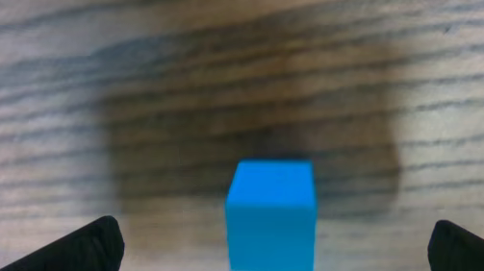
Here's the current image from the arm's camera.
What lateral and vertical jog brings the TCP onto the line toward the blue cube?
Left 0.0 inches, up 0.5 inches.
